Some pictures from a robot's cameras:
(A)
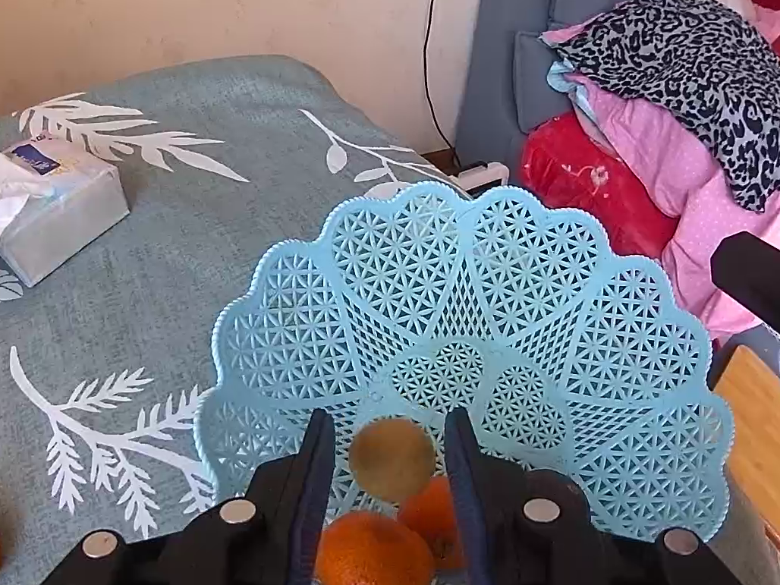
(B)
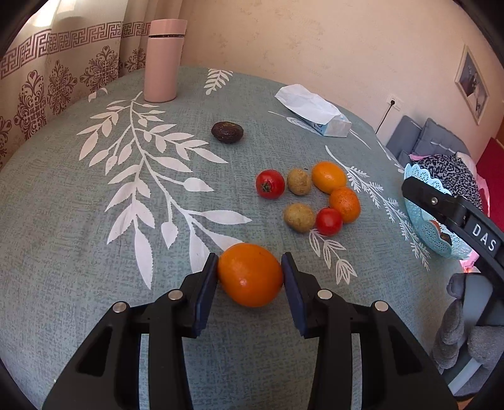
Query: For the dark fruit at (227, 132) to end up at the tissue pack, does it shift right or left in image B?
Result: Right.
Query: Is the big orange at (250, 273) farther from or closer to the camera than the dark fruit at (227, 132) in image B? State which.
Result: Closer.
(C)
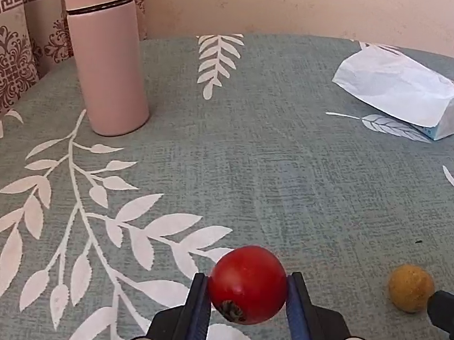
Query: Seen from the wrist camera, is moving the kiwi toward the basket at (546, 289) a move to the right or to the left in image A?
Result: Right.
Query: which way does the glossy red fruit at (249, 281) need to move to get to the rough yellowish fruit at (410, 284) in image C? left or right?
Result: Right.
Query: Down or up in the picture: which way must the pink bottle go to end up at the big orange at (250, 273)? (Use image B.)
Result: Down.
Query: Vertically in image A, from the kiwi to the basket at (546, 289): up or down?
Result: Up.
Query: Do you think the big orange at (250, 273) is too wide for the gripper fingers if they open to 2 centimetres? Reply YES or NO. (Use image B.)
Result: YES.
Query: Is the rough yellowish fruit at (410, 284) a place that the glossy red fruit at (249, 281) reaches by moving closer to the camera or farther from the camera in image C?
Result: Farther.
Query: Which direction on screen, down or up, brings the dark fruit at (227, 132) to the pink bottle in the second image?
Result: Up.
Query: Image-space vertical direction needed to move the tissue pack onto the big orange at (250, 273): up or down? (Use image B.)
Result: Down.
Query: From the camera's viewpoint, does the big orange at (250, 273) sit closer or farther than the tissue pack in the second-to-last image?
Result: Closer.
